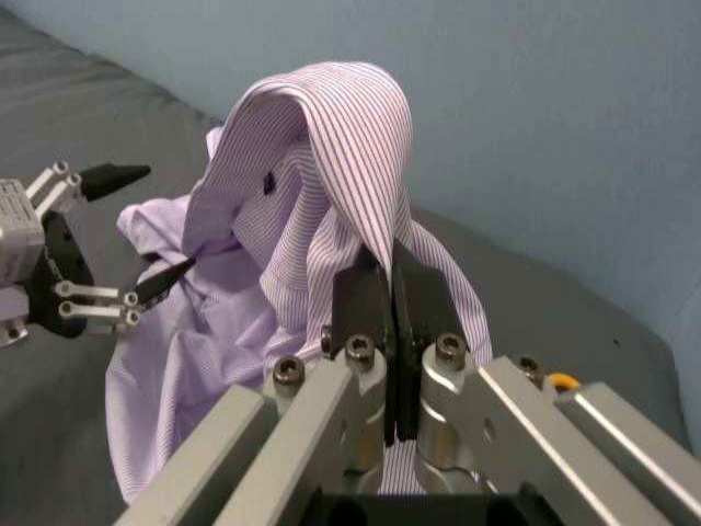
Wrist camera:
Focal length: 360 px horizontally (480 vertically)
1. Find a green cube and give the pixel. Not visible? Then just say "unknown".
unknown
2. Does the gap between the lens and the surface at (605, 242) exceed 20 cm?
yep
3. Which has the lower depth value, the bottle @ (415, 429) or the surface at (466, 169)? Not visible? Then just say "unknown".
unknown
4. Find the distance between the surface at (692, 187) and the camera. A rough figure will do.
around 44 cm
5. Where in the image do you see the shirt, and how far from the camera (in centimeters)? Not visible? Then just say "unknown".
(329, 163), 12 cm
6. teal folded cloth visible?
nope
